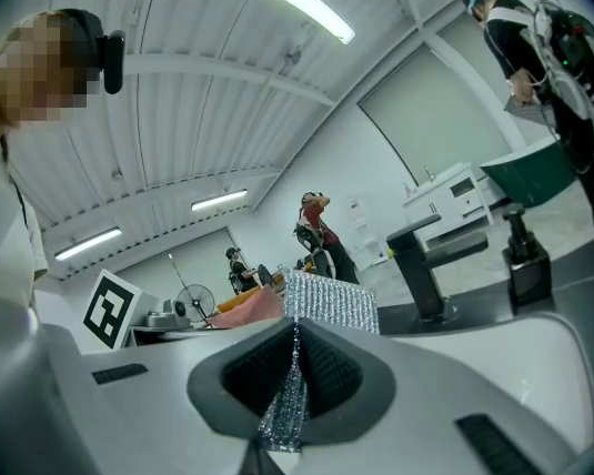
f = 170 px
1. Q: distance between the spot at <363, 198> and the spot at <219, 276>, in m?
3.901 m
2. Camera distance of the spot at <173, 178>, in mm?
2154 mm
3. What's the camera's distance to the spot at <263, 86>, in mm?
1598 mm
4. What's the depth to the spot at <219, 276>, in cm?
412.3 cm
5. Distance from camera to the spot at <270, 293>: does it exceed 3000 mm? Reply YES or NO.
NO
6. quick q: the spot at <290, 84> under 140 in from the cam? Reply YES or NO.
YES
